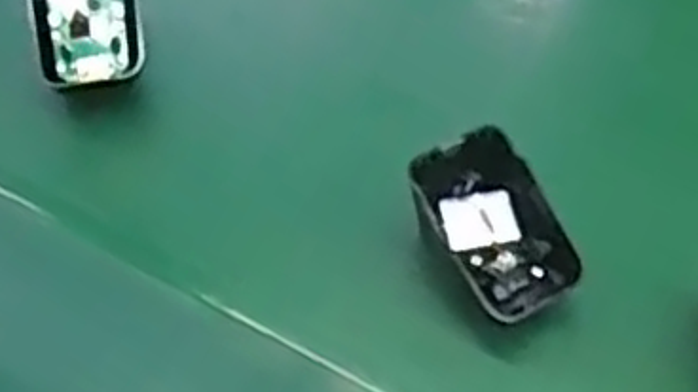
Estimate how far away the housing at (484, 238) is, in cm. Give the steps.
Edges: (437, 146), (537, 316)
Actual span ~ 7.2 cm
Span in the image = sqrt((537 - 437)**2 + (316 - 146)**2) = 197 px
Focal length ~ 1180 px
Distance = focal length * actual span / span in the image = 1180 * 7.2 / 197 = 43.1 cm
